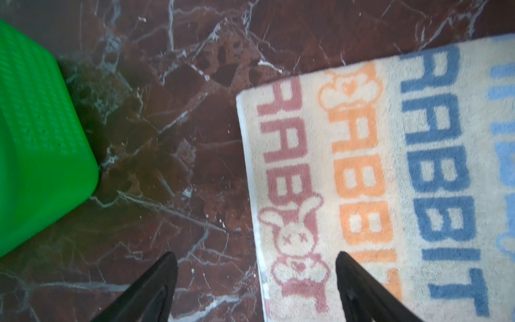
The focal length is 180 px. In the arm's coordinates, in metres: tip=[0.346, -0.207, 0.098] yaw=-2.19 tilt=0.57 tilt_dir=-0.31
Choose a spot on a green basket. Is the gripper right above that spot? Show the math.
Green basket: pixel (41, 125)
Going straight down, the gripper lands at: (271, 221)
Error right in the picture: about -0.211 m
Error up in the picture: about 0.088 m
Picture right, in the arm's axes = (cos(yaw), sin(yaw)) = (cos(-2.19), sin(-2.19)) = (-0.580, -0.814)
Picture up, in the arm's axes = (-sin(yaw), cos(yaw)) = (0.814, -0.580)
Move = error right * picture right + error up * picture up = -0.211 * (-0.580, -0.814) + 0.088 * (0.814, -0.580) = (0.194, 0.121) m
Goal = tip + move = (0.346, -0.207) + (0.194, 0.121) = (0.540, -0.086) m
Distance to move = sqrt(0.194^2 + 0.121^2) = 0.229 m
Lined up (within 0.02 m)? 0.229 >= 0.02, so no
